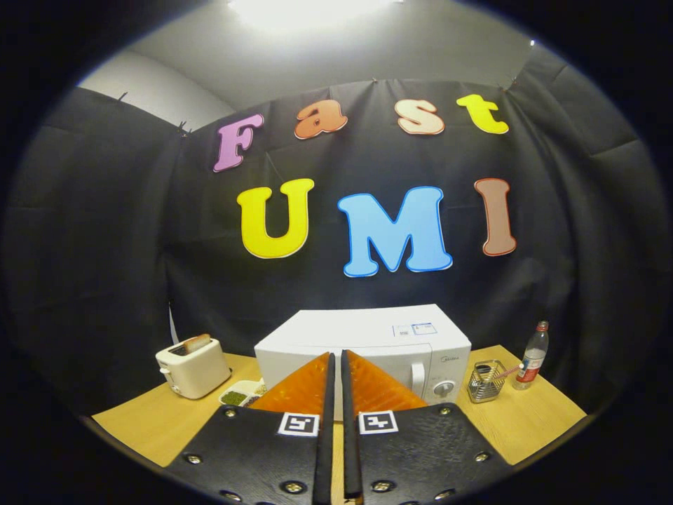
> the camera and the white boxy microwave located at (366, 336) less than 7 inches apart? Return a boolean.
false
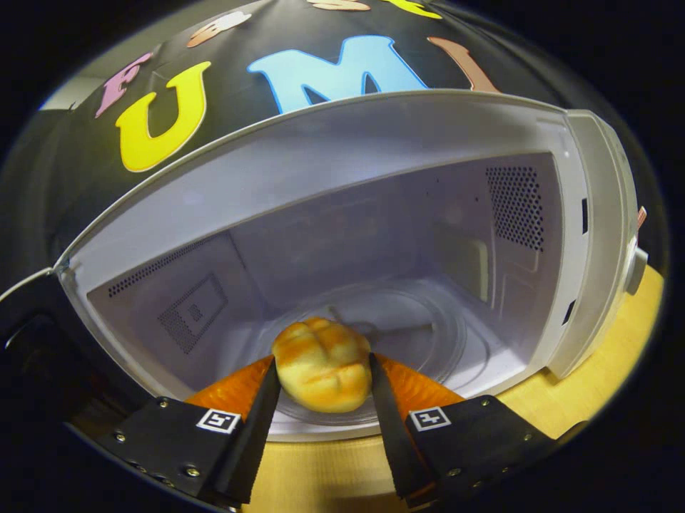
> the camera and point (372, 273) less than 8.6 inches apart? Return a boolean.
false
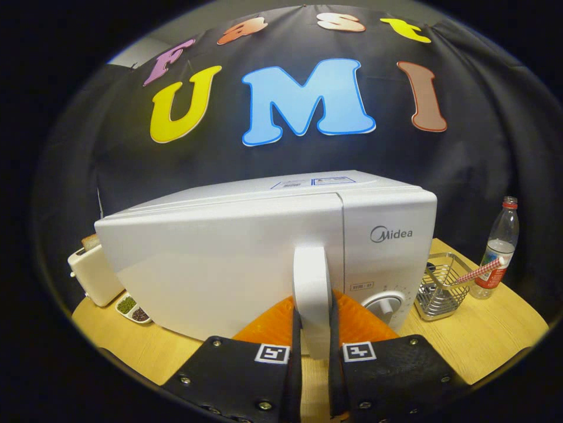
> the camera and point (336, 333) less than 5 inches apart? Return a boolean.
true
